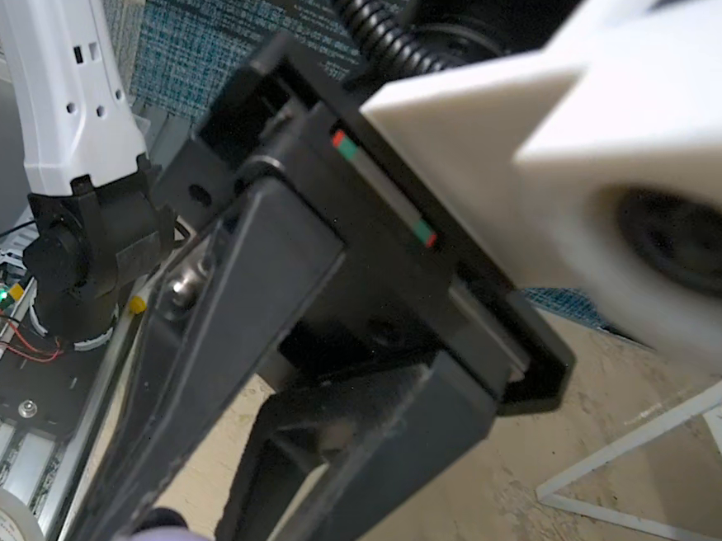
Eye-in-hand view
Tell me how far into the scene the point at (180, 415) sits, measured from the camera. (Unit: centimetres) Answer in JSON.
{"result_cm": 9}
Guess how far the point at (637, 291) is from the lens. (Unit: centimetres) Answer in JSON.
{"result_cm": 8}
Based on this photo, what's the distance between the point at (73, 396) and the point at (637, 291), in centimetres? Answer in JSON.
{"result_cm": 39}
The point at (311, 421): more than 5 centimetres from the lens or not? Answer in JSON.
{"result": true}
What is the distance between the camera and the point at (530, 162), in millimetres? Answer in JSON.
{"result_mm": 73}
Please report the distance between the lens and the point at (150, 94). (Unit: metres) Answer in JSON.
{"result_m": 0.64}
